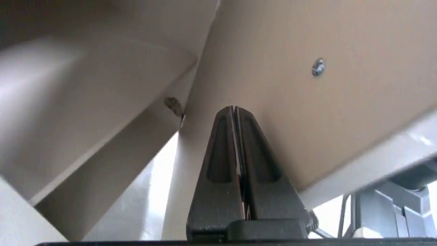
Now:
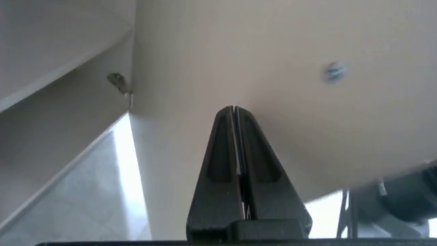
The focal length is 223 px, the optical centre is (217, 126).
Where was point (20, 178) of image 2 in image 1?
[97, 195]
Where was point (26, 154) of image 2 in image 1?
[101, 174]
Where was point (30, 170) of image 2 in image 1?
[104, 188]
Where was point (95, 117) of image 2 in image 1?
[153, 139]
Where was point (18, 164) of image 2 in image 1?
[94, 182]
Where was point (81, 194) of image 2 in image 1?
[137, 212]
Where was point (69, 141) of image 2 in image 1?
[134, 161]
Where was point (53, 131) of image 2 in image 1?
[120, 152]
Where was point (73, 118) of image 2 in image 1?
[135, 140]
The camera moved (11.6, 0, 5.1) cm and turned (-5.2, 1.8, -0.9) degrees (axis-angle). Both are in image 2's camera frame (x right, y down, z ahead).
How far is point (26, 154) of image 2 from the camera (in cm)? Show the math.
In image 1: (101, 174)
Lens distortion: small
Corrected for the turn = (101, 174) rotated by (5.2, -1.8, 0.9) degrees = (93, 152)
Shift in x = 93 - 26 = 67 px
Pixels from centre = 93 - 217 = -124 px
Depth = (focal length * move right - pixels from centre * move ahead) / shift = (223 * 11.6 - (-124) * 5.1) / 67 = (2586.8 - (-632.4)) / 67 = 3219.2 / 67 = 48.0 cm
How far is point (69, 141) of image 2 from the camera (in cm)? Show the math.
In image 1: (134, 161)
Lens distortion: small
Corrected for the turn = (134, 161) rotated by (5.2, -1.8, 0.9) degrees = (126, 139)
Shift in x = 126 - 69 = 57 px
Pixels from centre = 126 - 217 = -91 px
Depth = (focal length * move right - pixels from centre * move ahead) / shift = (223 * 11.6 - (-91) * 5.1) / 57 = (2586.8 - (-464.1)) / 57 = 3050.9 / 57 = 53.5 cm
